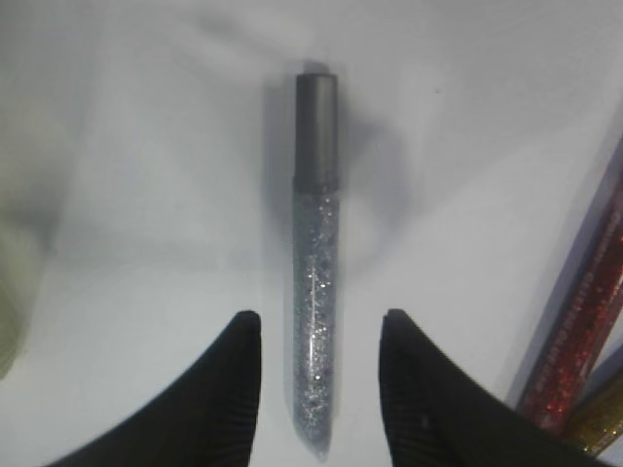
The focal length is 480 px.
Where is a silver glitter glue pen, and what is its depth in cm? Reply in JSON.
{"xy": [316, 165], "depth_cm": 13.7}
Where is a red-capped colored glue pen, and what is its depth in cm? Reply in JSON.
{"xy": [594, 302], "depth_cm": 15.2}
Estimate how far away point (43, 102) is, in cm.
13.9
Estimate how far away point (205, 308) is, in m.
0.161
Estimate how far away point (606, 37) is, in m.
0.135
